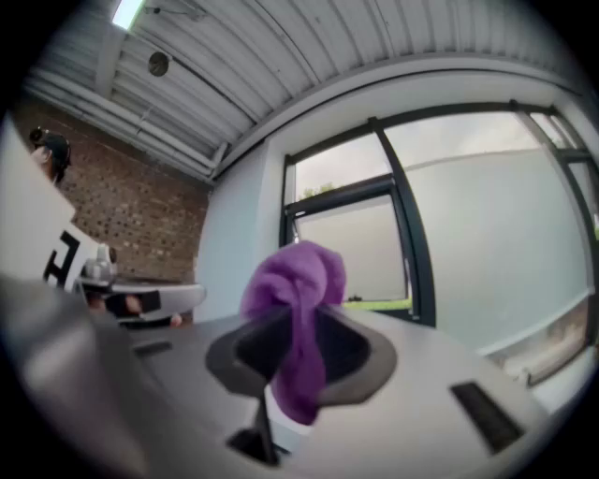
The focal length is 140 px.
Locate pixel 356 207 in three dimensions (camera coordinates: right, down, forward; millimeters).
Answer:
(376, -210, 942)

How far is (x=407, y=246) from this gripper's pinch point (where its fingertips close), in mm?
742

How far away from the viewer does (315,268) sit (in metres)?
0.105

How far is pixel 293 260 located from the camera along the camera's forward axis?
4.10 inches

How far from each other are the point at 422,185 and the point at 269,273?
99.9 cm

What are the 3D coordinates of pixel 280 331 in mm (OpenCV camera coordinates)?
(-15, 64, 84)

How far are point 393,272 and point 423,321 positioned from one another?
0.415 m

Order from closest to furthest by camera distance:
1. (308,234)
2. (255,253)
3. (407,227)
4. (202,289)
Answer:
(202,289)
(407,227)
(255,253)
(308,234)

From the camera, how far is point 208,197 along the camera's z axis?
162.6cm

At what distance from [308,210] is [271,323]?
996 mm

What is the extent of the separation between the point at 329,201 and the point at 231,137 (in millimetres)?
1421

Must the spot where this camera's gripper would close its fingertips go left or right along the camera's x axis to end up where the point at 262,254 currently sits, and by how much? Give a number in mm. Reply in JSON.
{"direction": "left", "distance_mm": 256}

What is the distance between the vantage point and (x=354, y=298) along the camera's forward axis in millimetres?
992

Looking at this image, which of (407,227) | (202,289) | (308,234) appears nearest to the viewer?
(202,289)

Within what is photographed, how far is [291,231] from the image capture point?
1096 mm

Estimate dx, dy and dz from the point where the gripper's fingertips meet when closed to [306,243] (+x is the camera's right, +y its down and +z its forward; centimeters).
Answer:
(1.0, -4.8, 0.8)

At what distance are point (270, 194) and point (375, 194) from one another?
2.489ft

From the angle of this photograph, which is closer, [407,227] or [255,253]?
[407,227]

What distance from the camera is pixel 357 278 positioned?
3.227 feet

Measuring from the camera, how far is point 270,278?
10.3cm

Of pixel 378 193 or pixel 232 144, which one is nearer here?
pixel 378 193

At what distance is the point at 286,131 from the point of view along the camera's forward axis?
1.066m

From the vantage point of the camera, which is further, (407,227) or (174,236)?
(174,236)

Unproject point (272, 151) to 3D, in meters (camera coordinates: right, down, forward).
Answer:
(-0.273, -0.794, 1.170)

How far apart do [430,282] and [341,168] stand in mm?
980

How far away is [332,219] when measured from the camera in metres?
1.061

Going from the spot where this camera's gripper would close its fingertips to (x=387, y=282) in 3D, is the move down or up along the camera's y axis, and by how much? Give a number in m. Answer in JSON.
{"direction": "down", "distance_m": 0.260}
